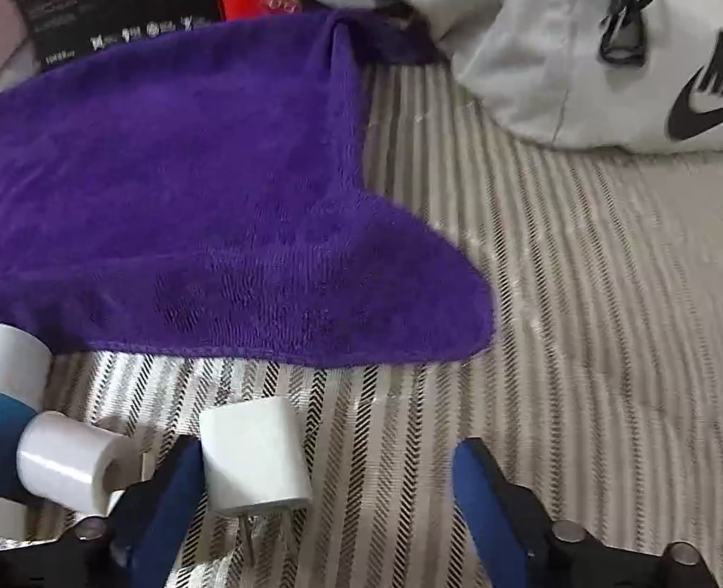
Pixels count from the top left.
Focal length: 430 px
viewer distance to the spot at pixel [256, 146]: 0.202 meters
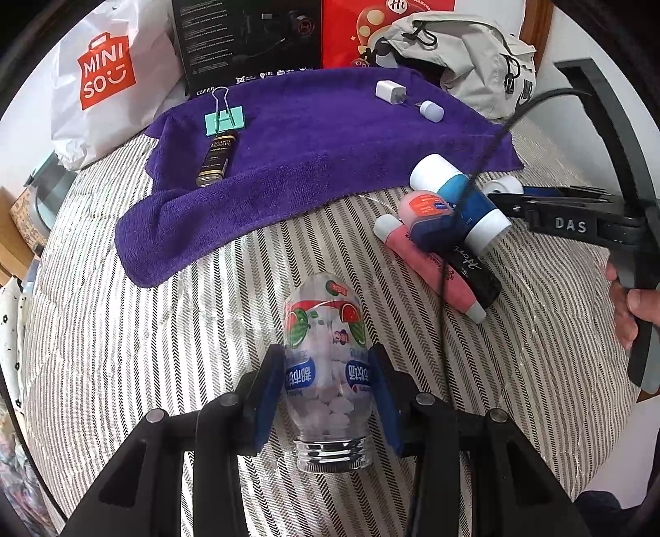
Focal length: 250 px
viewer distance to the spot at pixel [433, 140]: 0.159 meters
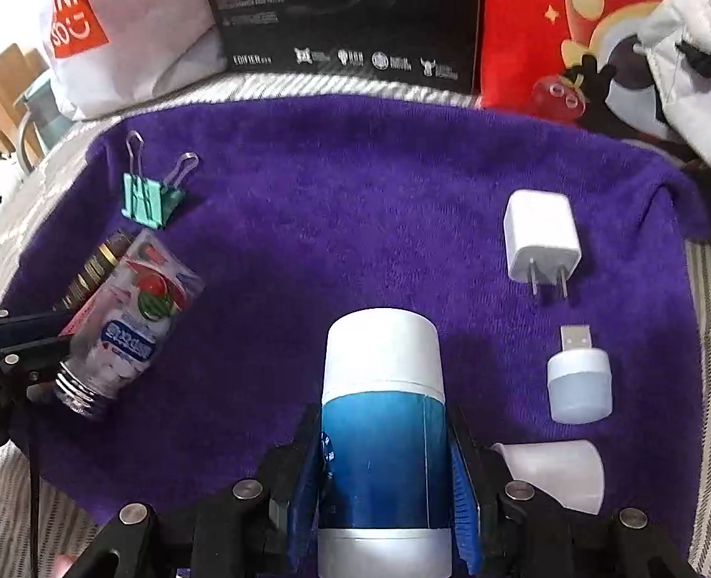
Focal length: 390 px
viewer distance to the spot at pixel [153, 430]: 0.139 meters
